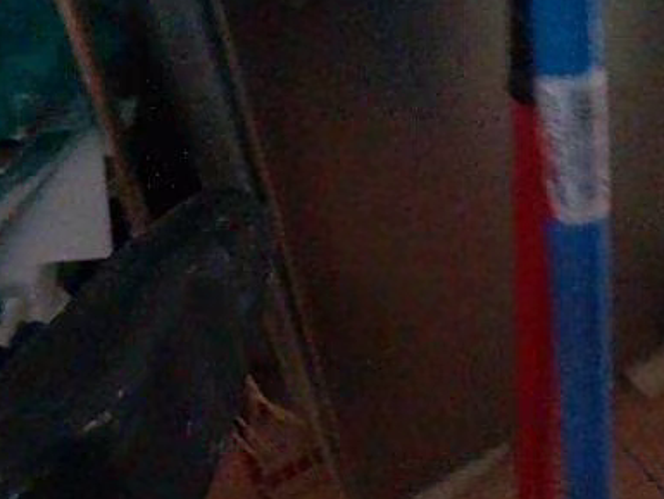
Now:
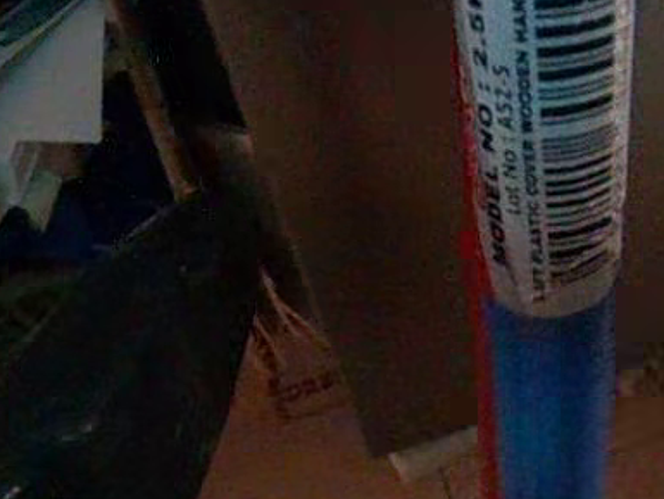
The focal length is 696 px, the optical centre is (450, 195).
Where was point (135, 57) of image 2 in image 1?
[127, 182]
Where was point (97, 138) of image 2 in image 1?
[108, 254]
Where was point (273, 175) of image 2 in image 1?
[293, 255]
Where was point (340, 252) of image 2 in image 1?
[341, 317]
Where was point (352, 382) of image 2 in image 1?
[347, 441]
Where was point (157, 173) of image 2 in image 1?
hidden
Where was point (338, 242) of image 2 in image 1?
[340, 308]
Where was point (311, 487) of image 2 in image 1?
out of view
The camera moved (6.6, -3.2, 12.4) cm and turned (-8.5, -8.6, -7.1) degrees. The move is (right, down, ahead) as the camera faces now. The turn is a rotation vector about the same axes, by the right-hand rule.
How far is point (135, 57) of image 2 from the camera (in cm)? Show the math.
Match in image 1: (127, 182)
Lens distortion: small
Without the rotation = (127, 182) rotated by (8.5, 8.6, 7.1) degrees = (252, 49)
Shift in x = 252 - 135 = 117 px
Pixels from centre = 252 - 450 = -198 px
Depth = (focal length * move right - pixels from centre * move ahead) / shift = (696 * 6.6 - (-198) * 12.4) / 117 = (4593.6 - (-2455.2)) / 117 = 7048.8 / 117 = 60.2 cm
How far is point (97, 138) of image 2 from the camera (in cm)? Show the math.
Match in image 1: (108, 254)
Lens distortion: small
Without the rotation = (108, 254) rotated by (8.5, 8.6, 7.1) degrees = (231, 116)
Shift in x = 231 - 97 = 134 px
Pixels from centre = 231 - 450 = -219 px
Depth = (focal length * move right - pixels from centre * move ahead) / shift = (696 * 6.6 - (-219) * 12.4) / 134 = (4593.6 - (-2715.6)) / 134 = 7309.2 / 134 = 54.5 cm
